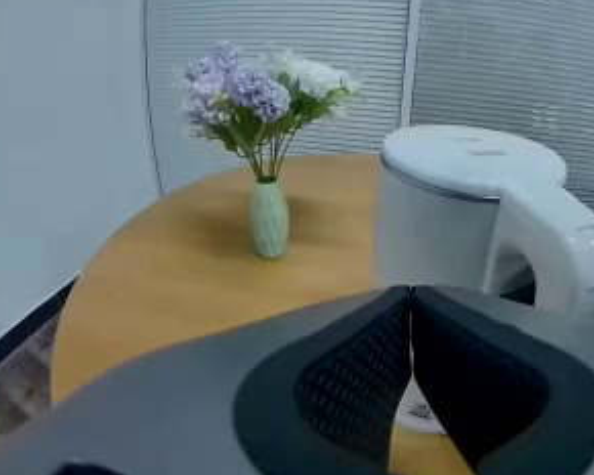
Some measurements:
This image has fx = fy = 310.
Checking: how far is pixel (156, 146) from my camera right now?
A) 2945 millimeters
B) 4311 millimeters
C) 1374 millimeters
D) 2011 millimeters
C
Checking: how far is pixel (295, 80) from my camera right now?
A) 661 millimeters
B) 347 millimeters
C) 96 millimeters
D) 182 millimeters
B
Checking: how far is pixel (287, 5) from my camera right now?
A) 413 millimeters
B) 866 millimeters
B
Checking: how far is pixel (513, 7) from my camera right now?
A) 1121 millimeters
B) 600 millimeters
B
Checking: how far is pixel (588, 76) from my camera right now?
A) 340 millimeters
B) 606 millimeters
B
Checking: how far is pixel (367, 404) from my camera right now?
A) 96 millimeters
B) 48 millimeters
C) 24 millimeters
A
